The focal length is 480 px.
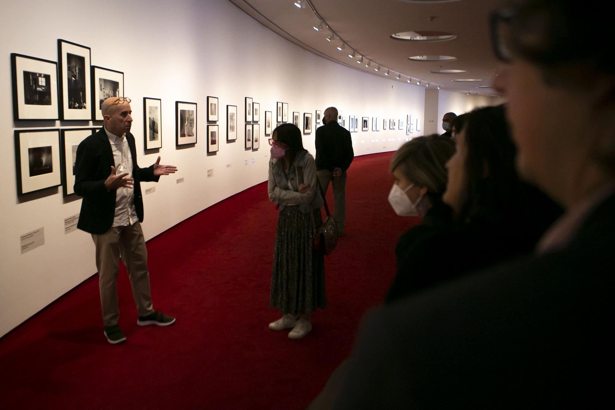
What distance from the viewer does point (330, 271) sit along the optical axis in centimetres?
705

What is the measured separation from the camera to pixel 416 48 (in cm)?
2073

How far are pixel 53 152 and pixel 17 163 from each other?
2.20 feet

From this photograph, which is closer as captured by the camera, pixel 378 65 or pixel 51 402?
pixel 51 402

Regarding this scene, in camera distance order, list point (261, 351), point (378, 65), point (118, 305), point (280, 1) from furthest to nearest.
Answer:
1. point (378, 65)
2. point (280, 1)
3. point (118, 305)
4. point (261, 351)

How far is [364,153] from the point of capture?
101 feet

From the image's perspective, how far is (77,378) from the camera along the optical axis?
4.10 metres

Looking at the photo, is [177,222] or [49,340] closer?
[49,340]

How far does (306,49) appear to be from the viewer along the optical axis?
1998 centimetres

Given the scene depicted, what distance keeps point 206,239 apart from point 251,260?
5.58 feet

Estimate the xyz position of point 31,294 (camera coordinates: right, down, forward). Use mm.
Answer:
(-3017, 975, 5250)

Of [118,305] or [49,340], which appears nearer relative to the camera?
[49,340]

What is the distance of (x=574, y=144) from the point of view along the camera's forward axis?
52 centimetres

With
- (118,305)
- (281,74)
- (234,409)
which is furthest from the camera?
(281,74)

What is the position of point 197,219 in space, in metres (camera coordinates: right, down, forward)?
(-2.43, 0.33, 10.62)

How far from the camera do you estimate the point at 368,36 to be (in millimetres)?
17984

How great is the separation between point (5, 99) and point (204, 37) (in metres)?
6.77

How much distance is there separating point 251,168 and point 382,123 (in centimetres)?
1966

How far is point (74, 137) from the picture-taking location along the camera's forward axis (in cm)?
599

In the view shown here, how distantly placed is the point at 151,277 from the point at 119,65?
10.7 ft

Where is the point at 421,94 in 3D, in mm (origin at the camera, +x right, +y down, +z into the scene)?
(9844, -9604, 41656)

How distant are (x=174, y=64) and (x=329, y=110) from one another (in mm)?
3207

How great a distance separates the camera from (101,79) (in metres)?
6.68
